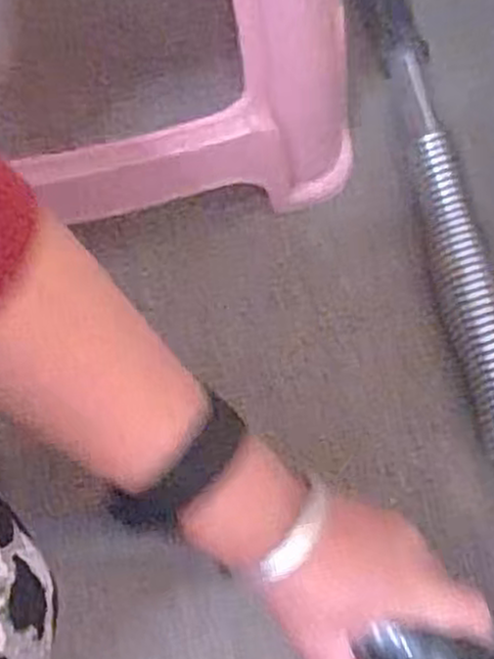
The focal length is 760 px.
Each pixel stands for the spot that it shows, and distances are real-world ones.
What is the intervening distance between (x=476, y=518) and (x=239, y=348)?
20.4 centimetres

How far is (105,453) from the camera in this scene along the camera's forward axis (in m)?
0.314

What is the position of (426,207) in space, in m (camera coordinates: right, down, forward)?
(0.129, -0.084, 0.552)

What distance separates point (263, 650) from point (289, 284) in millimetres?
258

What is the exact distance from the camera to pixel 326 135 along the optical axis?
53.7 centimetres

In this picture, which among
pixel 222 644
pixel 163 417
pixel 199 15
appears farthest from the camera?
pixel 199 15

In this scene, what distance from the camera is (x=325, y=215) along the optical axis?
1.876 feet

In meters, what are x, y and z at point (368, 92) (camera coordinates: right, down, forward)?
(0.094, -0.178, 0.611)

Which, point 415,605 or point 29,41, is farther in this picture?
point 29,41

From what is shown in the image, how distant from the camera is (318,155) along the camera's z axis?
550mm

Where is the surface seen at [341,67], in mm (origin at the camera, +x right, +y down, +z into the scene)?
(60, -158, 494)

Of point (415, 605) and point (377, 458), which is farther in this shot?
point (377, 458)

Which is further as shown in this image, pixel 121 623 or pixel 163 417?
pixel 121 623

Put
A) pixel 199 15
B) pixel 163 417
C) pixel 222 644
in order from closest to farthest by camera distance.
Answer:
pixel 163 417 → pixel 222 644 → pixel 199 15

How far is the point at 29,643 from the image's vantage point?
8.66 inches

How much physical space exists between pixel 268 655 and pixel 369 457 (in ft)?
0.495

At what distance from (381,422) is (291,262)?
13.4cm

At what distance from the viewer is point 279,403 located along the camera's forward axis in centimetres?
53.3

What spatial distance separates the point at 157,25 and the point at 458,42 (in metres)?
0.241

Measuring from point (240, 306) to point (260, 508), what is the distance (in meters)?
0.250

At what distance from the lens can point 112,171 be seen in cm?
48.2

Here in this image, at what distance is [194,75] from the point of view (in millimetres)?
603

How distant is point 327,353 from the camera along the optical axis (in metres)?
0.543
